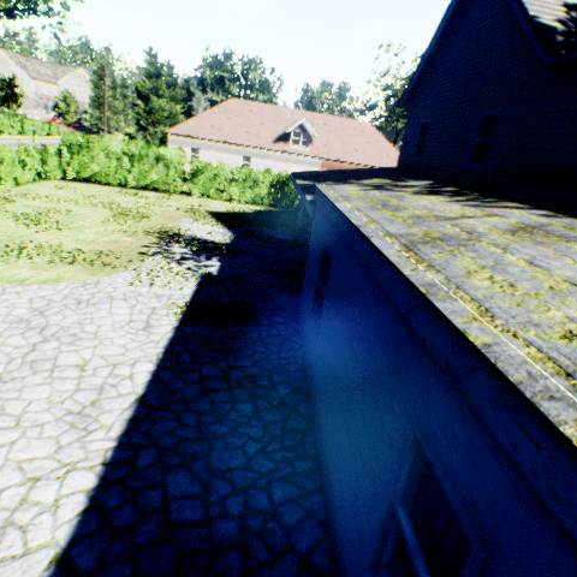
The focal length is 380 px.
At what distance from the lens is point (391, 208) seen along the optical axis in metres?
5.39

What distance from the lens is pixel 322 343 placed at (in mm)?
6477

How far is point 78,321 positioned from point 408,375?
764cm

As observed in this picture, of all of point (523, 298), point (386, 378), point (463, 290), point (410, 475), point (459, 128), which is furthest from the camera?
point (459, 128)

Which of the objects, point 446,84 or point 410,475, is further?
point 446,84

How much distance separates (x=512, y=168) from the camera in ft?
31.5

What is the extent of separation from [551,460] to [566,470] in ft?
0.24

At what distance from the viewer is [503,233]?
149 inches

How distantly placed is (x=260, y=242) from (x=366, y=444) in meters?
13.5

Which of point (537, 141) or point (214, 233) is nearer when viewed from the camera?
point (537, 141)

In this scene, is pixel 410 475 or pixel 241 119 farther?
pixel 241 119

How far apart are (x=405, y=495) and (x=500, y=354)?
5.98 feet

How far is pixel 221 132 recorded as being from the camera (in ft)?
123

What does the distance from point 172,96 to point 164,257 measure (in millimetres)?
37124

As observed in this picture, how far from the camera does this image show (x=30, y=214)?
1553 centimetres

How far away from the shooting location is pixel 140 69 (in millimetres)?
36914

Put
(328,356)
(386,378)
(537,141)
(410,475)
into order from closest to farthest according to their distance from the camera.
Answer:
1. (410,475)
2. (386,378)
3. (328,356)
4. (537,141)

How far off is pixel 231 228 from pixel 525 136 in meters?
12.6

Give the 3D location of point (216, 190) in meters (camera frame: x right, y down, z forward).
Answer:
(-4.55, -6.37, 24.72)

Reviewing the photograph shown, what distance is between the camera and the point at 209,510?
188 inches

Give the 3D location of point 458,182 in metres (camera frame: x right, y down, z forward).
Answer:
(3.61, -2.26, 7.88)

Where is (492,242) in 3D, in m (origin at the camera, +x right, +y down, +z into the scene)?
(1.92, -0.44, 3.52)

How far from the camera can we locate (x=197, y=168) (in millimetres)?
24391
